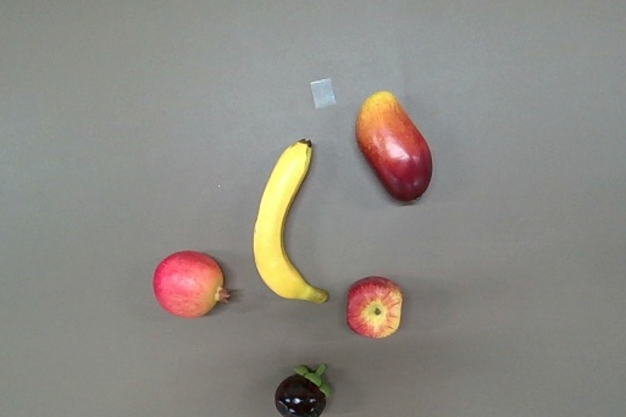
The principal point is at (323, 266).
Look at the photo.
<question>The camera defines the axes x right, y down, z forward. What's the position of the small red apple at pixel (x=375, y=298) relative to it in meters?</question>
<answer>(0.056, 0.034, 0.510)</answer>
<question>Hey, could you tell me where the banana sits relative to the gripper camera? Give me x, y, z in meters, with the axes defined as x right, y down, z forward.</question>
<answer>(-0.052, 0.007, 0.540)</answer>
